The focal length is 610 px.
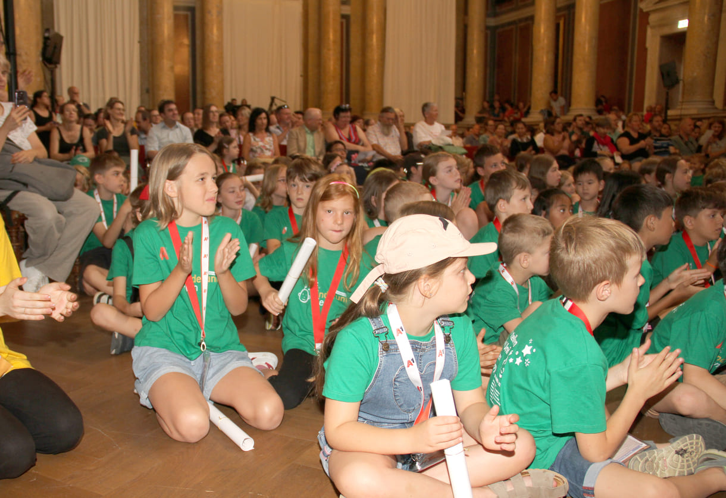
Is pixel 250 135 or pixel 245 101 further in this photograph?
pixel 245 101

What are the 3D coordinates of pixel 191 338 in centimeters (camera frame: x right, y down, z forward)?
(-83, 43, 294)

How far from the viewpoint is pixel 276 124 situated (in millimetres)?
10547

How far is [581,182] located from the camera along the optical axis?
5.59 metres

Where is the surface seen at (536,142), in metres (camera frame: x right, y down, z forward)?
(3.44, -2.11, 12.08)

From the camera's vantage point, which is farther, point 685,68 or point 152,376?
point 685,68

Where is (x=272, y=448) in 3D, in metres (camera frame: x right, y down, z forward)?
(-0.40, 0.88, 2.68)

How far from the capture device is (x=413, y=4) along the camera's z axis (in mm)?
15617

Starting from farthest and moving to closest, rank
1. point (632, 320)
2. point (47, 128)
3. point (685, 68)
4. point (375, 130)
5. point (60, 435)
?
1. point (685, 68)
2. point (375, 130)
3. point (47, 128)
4. point (632, 320)
5. point (60, 435)

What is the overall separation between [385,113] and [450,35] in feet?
26.7

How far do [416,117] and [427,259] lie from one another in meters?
14.7

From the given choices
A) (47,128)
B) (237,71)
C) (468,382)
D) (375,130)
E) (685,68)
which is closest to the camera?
(468,382)

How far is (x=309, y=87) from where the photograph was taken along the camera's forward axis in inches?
666

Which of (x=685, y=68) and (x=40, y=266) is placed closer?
(x=40, y=266)

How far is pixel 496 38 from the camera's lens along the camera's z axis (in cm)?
2183

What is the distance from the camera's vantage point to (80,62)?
1480cm

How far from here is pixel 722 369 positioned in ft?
11.7

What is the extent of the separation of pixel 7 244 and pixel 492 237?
2678 mm

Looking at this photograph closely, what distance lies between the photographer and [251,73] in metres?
17.8

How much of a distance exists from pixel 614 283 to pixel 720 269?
40.4 inches

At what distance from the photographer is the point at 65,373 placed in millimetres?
3451

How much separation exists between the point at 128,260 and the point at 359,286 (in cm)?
215

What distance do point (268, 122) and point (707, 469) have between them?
359 inches
